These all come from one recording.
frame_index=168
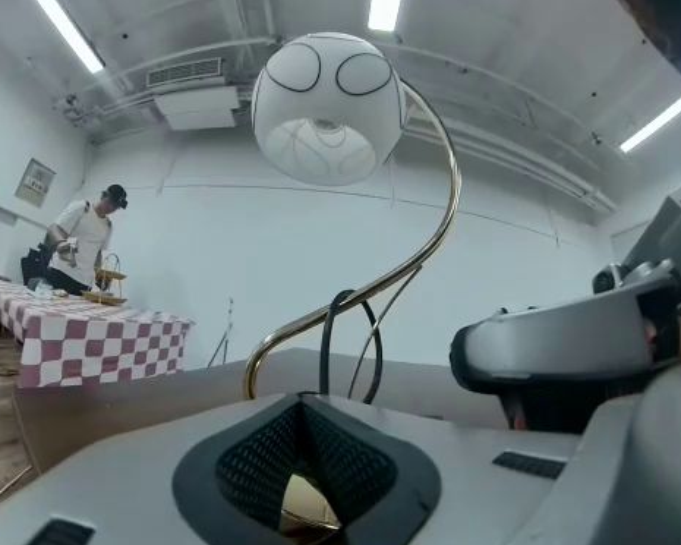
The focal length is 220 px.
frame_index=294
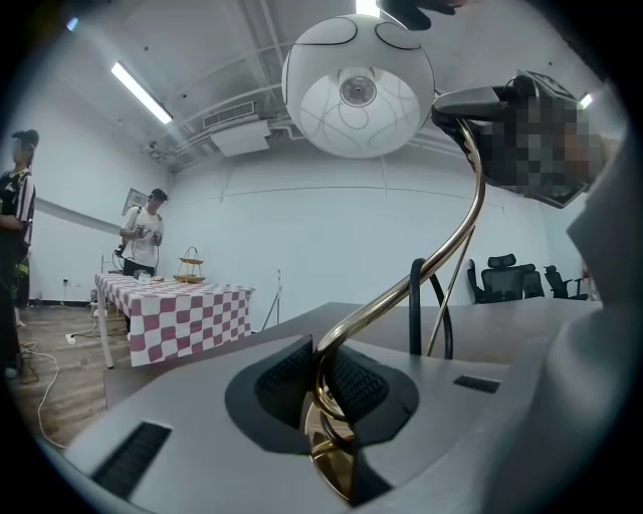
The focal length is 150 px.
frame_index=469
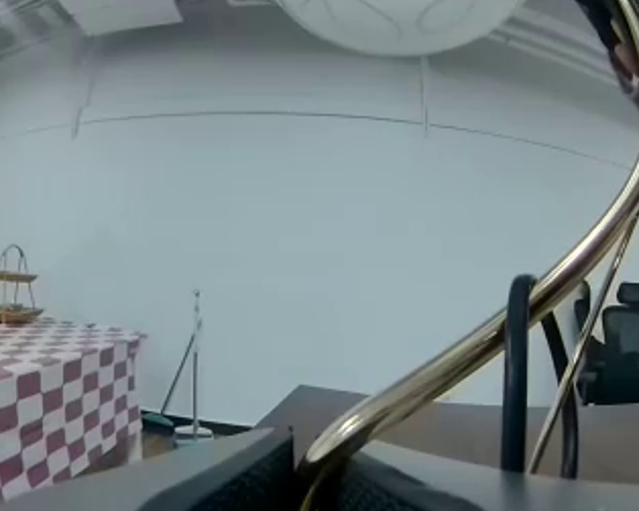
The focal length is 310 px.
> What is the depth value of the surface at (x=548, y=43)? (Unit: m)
1.58m
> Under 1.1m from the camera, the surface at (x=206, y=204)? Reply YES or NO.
NO
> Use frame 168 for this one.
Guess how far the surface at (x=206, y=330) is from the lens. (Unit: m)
1.72m
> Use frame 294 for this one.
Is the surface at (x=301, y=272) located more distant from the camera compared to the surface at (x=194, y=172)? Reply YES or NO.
NO
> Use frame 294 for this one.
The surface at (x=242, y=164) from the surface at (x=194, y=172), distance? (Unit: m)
1.29m
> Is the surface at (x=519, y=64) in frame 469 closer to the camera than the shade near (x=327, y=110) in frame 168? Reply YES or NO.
NO
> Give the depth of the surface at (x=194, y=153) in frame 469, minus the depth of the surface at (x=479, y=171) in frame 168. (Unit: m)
-0.56m
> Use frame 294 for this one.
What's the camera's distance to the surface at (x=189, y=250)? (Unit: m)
2.10m
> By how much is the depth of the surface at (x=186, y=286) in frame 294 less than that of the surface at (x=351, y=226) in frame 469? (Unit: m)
1.01m
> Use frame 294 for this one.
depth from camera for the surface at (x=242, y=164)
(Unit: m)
2.23m
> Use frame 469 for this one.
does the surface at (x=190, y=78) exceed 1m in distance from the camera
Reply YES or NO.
YES
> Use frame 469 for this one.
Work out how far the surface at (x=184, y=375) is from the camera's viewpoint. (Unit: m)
1.75m
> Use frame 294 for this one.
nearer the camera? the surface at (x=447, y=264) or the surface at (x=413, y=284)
The surface at (x=413, y=284)
